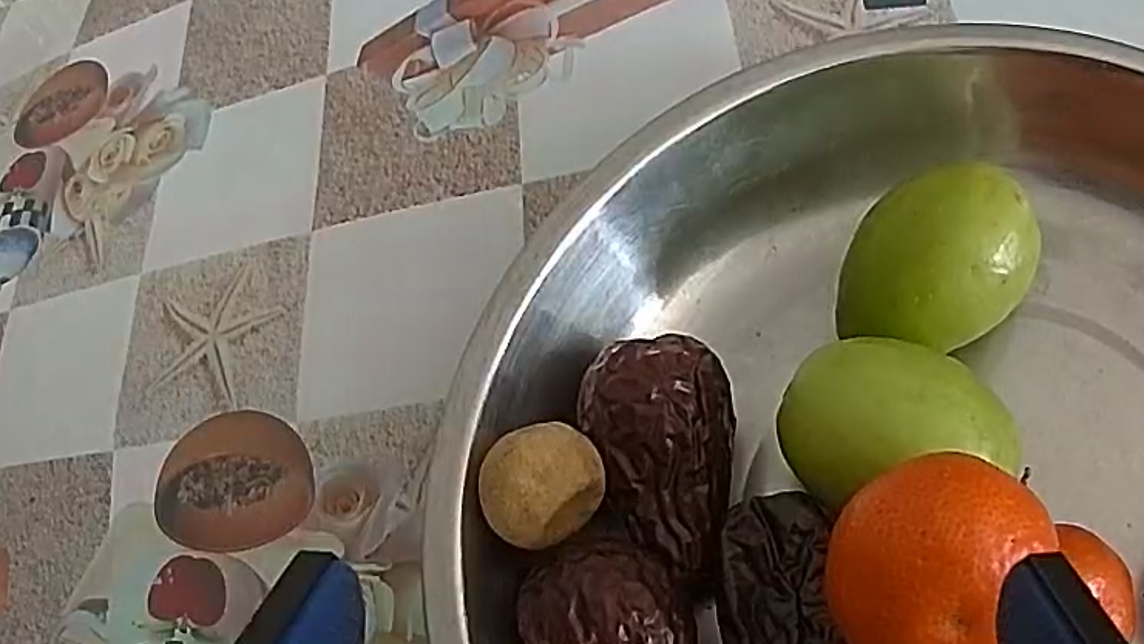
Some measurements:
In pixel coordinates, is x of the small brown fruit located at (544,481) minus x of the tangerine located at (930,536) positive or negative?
negative
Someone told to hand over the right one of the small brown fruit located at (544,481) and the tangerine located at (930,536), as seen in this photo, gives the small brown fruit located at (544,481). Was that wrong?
yes
